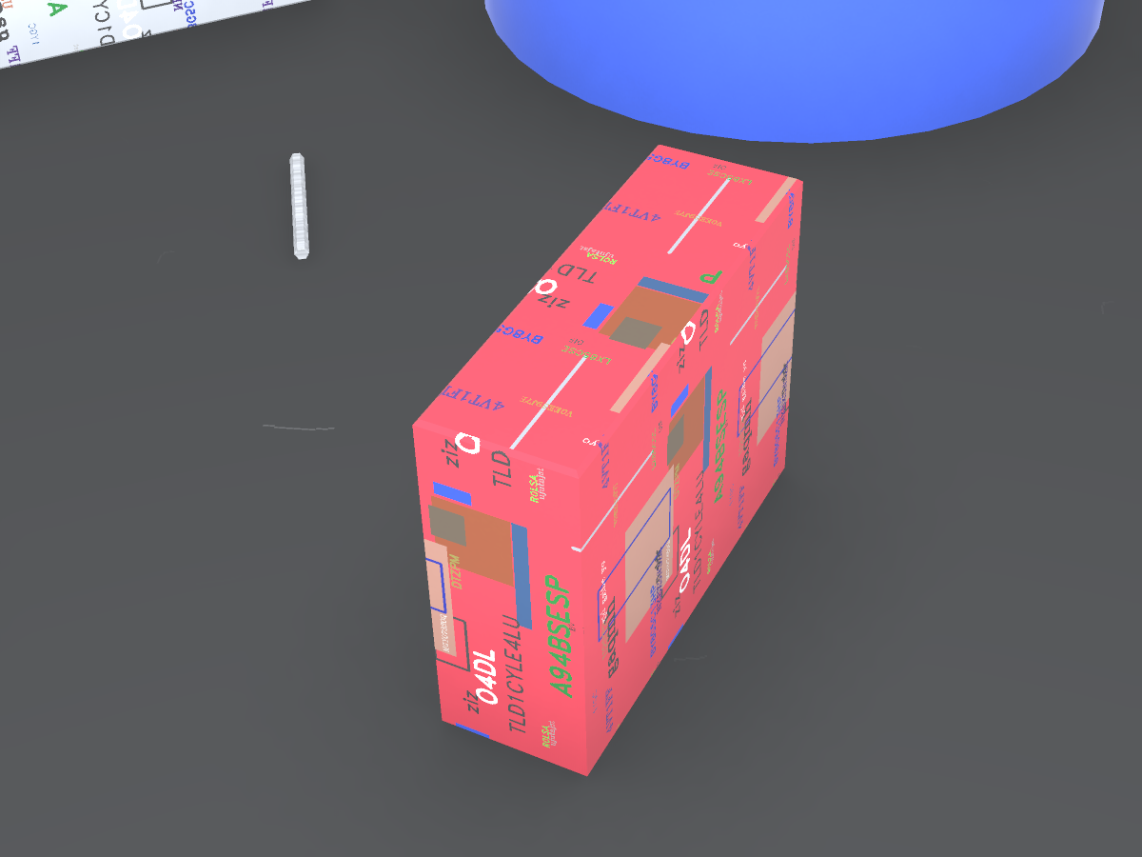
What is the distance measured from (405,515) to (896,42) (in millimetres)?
168

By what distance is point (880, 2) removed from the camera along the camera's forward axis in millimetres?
432

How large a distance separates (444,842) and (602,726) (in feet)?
0.103

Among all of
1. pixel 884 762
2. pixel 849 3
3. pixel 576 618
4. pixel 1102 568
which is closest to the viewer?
pixel 576 618

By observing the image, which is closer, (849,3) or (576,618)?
(576,618)

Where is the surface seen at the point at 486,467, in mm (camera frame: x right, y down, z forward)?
(-12, 6, 277)

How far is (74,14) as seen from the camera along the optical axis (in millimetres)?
491

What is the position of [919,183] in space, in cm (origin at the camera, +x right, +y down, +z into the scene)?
(8.0, -5.6, 44.2)

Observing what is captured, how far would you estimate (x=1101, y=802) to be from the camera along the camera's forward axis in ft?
1.004

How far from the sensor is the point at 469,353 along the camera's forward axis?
15.67 inches

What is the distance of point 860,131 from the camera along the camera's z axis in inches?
17.92

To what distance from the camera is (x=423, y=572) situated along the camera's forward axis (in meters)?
0.349

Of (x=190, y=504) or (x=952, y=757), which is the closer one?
(x=952, y=757)

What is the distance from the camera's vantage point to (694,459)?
1.033 ft

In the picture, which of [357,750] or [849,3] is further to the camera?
[849,3]

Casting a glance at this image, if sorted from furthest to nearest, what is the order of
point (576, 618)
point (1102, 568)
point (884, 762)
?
point (1102, 568) > point (884, 762) > point (576, 618)

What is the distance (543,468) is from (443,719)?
6.7cm

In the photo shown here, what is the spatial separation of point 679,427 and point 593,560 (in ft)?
0.099

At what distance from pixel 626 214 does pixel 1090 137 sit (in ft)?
0.595

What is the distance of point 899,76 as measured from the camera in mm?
447

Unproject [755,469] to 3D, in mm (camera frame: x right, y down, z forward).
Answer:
(33, 7, 349)

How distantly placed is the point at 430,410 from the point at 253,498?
95 mm

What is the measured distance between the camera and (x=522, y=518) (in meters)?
0.280
